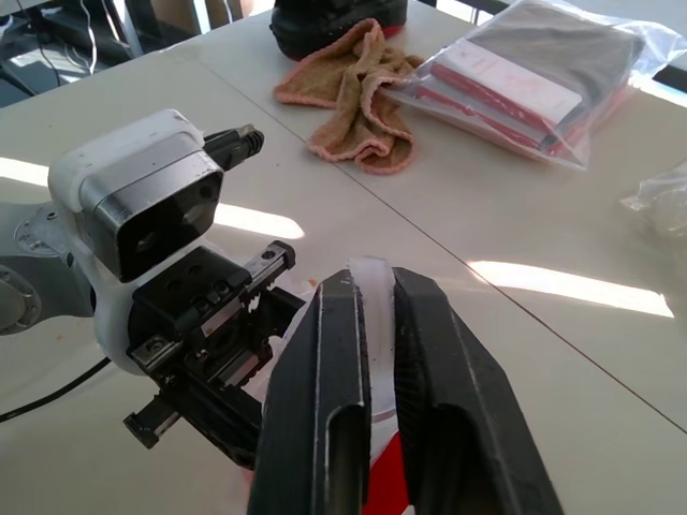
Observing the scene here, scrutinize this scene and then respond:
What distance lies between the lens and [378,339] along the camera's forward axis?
0.293 feet

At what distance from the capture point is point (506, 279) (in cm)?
37.6

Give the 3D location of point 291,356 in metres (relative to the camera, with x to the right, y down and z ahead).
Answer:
(-0.007, 0.016, 0.068)

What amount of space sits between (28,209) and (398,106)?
1.421 ft

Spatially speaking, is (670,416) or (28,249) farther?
(670,416)

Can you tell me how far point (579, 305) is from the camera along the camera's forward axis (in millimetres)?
354

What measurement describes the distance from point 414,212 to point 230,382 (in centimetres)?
30.7

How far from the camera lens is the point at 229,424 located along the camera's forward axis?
15.5 centimetres

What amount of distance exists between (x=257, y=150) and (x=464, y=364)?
0.128 metres

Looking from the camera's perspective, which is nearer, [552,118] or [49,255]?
[49,255]

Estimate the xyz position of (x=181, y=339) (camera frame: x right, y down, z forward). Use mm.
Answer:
(-56, 30, 152)

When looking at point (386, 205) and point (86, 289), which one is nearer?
point (86, 289)

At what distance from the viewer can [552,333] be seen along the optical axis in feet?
1.114

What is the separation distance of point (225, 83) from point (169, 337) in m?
0.538

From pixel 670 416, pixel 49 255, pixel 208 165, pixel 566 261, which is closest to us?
pixel 208 165

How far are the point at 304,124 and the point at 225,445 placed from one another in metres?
0.449

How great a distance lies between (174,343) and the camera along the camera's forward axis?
0.158 metres

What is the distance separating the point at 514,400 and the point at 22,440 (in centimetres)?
36.4

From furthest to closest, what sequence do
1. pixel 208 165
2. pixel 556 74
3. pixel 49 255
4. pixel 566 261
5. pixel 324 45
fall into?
1. pixel 324 45
2. pixel 556 74
3. pixel 566 261
4. pixel 49 255
5. pixel 208 165

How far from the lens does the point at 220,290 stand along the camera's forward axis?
16.0 cm

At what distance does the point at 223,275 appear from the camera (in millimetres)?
164

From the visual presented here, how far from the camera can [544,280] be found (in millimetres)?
372

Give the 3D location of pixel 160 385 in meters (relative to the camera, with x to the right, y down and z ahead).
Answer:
(-0.071, 0.051, 0.169)
